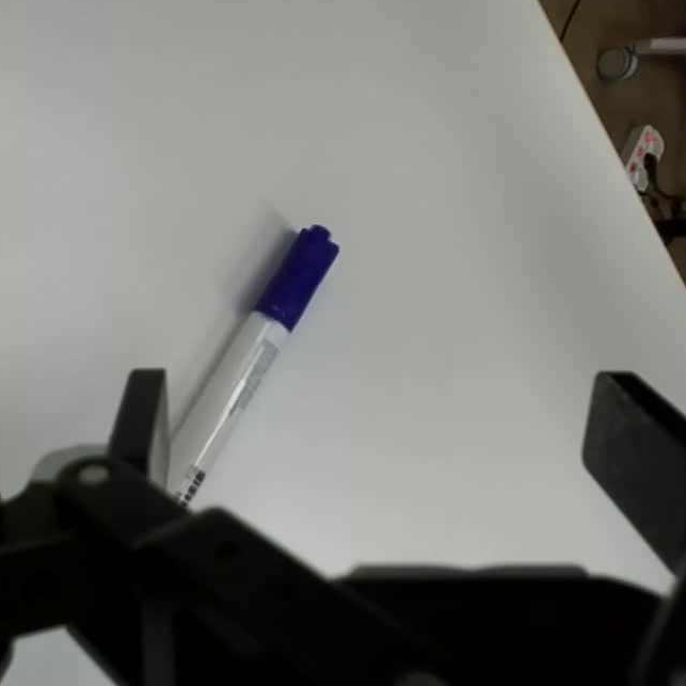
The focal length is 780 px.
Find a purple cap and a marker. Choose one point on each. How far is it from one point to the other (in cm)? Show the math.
Purple cap: pixel (286, 298), depth ≈ 27.3 cm
Marker: pixel (257, 343), depth ≈ 27.3 cm
Difference across the image ≈ 1.9 cm
Depth difference = 27.3 − 27.3 = 0.0 cm
Total distance = √(difference across the image² + depth difference²) = √(1.9² + 0.0²) = 1.9 cm
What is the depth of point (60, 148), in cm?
23.5
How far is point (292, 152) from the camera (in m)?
0.283
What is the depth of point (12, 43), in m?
0.226
